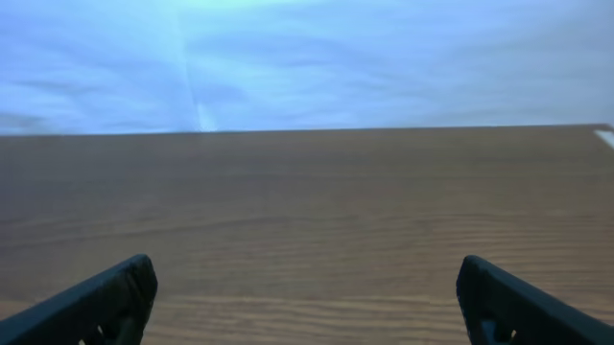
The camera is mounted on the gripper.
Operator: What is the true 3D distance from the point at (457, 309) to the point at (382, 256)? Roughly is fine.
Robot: 9 cm.
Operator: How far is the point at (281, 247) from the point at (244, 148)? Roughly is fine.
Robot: 27 cm.
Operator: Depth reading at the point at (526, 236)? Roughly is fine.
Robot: 37 cm.
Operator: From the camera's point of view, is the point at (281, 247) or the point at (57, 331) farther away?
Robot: The point at (281, 247).
